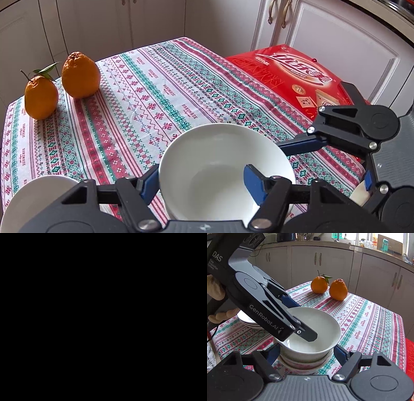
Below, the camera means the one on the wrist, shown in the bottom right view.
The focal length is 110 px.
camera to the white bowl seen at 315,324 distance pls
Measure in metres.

about 0.198 m

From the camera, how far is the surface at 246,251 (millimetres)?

about 106 mm

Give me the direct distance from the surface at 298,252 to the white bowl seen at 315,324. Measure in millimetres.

about 1228 mm

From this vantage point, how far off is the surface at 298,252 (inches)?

about 44.7 in

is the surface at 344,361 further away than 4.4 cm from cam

yes

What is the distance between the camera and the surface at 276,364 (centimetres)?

about 21.3 cm

